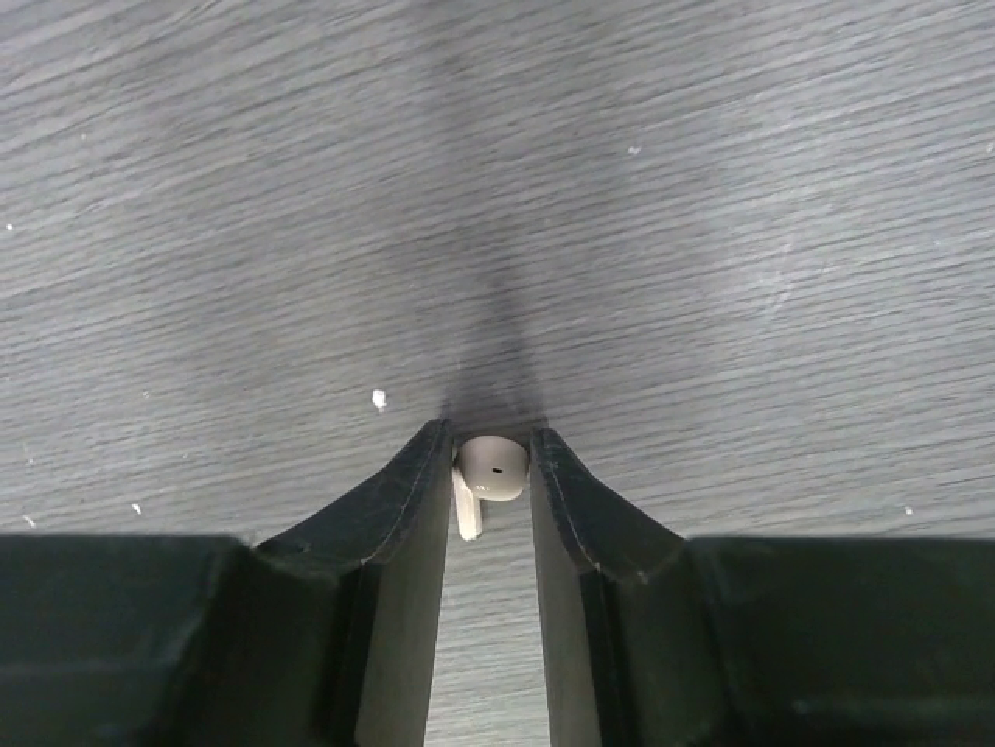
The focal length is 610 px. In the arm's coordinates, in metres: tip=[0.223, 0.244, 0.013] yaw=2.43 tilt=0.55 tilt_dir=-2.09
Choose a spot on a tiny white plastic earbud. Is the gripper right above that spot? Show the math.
Tiny white plastic earbud: pixel (492, 462)
Spot straight below the gripper: (488, 446)
Error right in the picture: about 0.000 m
Error up in the picture: about -0.004 m
Picture right, in the arm's axes = (cos(yaw), sin(yaw)) = (cos(2.43), sin(2.43)) = (-0.757, 0.653)
Picture up, in the arm's axes = (-sin(yaw), cos(yaw)) = (-0.653, -0.757)
Move = error right * picture right + error up * picture up = 0.000 * (-0.757, 0.653) + (-0.004) * (-0.653, -0.757) = (0.003, 0.003) m
Target = tip + move = (0.223, 0.244) + (0.003, 0.003) = (0.226, 0.247) m
Distance to move = sqrt(0.003^2 + 0.003^2) = 0.004 m
Lined up (within 0.02 m)? 0.004 < 0.02, so yes
